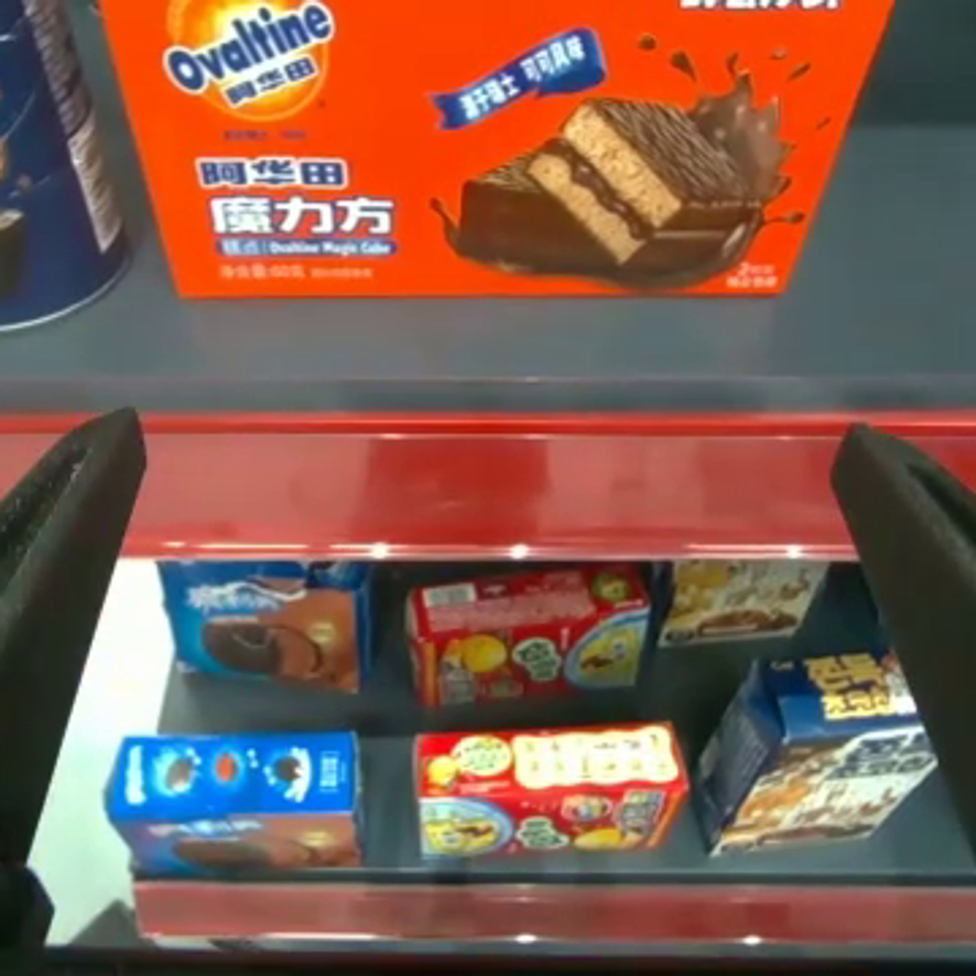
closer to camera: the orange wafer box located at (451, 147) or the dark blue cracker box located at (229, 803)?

It's the orange wafer box.

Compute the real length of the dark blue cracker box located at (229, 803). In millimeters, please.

Best guess, 136 mm.

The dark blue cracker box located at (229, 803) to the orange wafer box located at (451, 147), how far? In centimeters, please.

roughly 38.2 cm

